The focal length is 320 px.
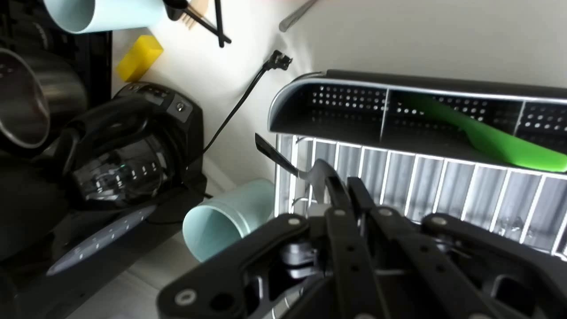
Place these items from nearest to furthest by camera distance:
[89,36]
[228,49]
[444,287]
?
[444,287]
[228,49]
[89,36]

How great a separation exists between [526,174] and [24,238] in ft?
1.71

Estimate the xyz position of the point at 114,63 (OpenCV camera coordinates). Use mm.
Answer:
(-289, -166, 551)

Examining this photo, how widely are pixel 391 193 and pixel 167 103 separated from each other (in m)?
0.35

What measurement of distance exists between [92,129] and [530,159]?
1.430 ft

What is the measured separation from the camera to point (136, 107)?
0.44 meters

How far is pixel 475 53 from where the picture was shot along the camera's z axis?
361mm

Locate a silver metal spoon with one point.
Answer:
[318, 171]

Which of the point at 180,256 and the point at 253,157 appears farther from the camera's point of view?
the point at 180,256

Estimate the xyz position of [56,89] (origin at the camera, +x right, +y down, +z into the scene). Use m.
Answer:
(-0.357, -0.112, 0.508)

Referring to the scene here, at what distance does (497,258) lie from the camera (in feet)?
0.33

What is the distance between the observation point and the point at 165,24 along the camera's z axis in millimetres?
492

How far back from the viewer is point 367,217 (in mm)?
132

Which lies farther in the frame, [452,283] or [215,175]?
[215,175]

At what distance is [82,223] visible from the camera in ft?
1.22

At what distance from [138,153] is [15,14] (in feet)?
1.25

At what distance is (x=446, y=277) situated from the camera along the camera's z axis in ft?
0.28

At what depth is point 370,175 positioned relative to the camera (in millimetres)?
416
